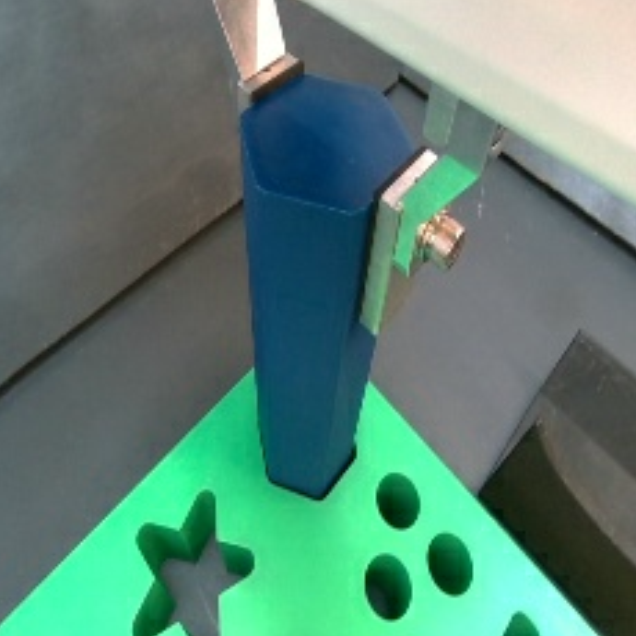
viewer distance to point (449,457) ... 28.5cm
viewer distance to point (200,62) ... 32.8cm
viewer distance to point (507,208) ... 40.2cm
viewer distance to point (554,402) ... 30.3cm
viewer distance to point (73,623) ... 18.0cm
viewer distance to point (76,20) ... 27.6cm
